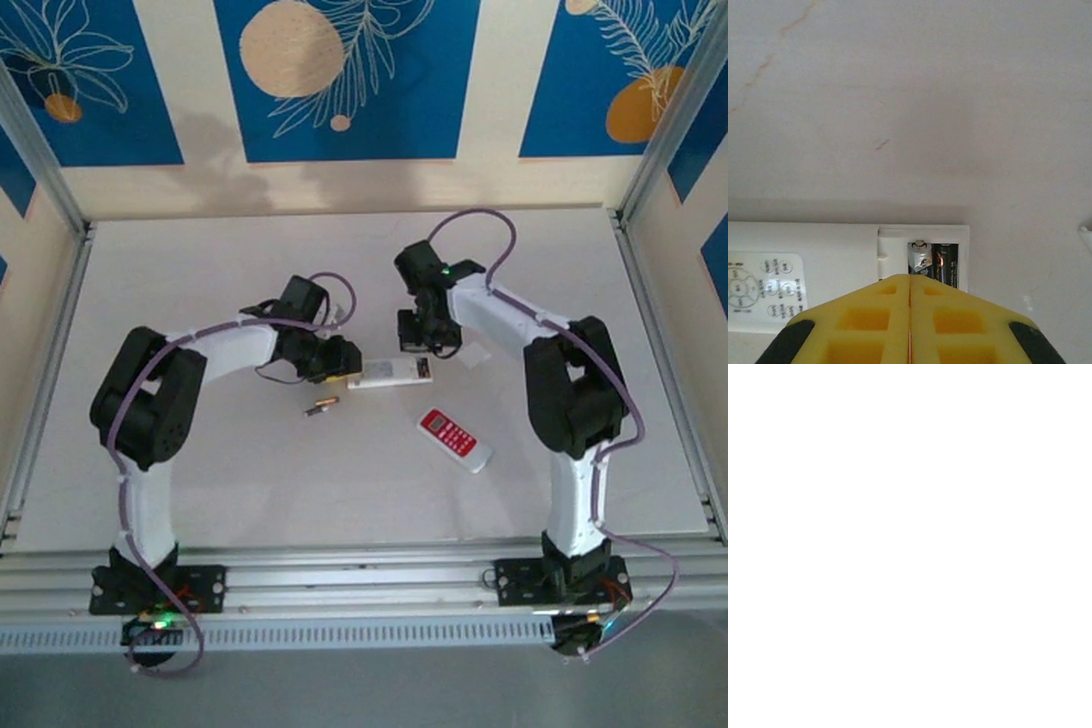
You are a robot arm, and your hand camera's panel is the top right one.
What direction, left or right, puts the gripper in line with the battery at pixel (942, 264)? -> Right.
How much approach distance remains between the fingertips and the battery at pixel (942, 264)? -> 2.7 cm.
